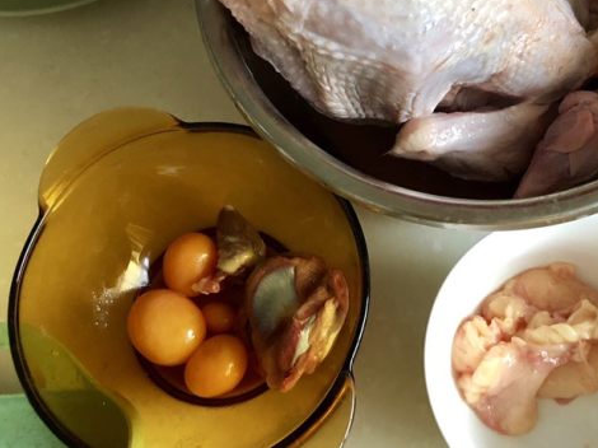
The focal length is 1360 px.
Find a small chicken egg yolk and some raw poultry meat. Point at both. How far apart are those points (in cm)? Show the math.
Small chicken egg yolk: pixel (166, 327), depth ~ 52.1 cm
Raw poultry meat: pixel (546, 348), depth ~ 52.2 cm
Gap across the image ~ 14.6 cm
Depth gap = 52.2 - 52.1 = 0.1 cm
Straight-line distance = sqrt(gap across the image**2 + depth gap**2) = sqrt(14.6**2 + 0.1**2) = 14.6 cm
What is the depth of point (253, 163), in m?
0.557
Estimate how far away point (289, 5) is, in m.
0.452
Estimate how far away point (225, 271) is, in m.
0.530
